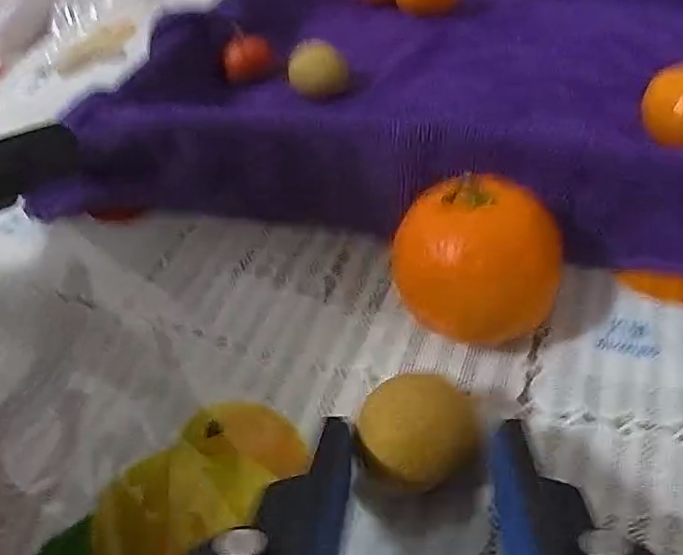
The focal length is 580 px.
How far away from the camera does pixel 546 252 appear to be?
0.128 metres

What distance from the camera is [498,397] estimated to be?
0.135 meters

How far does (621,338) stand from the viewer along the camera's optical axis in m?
0.138

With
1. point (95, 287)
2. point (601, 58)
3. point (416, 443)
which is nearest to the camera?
point (416, 443)

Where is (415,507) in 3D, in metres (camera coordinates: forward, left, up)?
(0.120, -0.015, -0.051)

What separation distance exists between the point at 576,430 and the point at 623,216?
6.0 cm

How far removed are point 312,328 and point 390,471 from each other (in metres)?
0.059

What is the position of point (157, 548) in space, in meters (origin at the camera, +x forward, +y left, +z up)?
(0.121, 0.046, -0.064)

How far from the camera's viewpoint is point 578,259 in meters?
0.155

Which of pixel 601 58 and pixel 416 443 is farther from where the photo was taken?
pixel 601 58

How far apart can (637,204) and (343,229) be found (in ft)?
0.299

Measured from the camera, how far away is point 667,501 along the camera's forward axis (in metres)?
0.106

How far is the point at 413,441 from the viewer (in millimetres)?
109

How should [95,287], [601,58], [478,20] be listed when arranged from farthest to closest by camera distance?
[478,20]
[601,58]
[95,287]

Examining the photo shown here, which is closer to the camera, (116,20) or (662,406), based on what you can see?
(662,406)

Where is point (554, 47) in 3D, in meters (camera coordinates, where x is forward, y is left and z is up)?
(0.235, -0.095, 0.107)

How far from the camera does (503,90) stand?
215 mm

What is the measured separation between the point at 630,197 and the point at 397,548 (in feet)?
0.348

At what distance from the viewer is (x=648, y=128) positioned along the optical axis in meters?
0.170

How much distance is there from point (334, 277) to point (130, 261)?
76 millimetres

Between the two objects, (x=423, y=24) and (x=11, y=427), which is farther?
(x=423, y=24)

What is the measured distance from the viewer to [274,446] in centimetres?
13.6

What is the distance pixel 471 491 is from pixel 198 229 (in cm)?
13.0
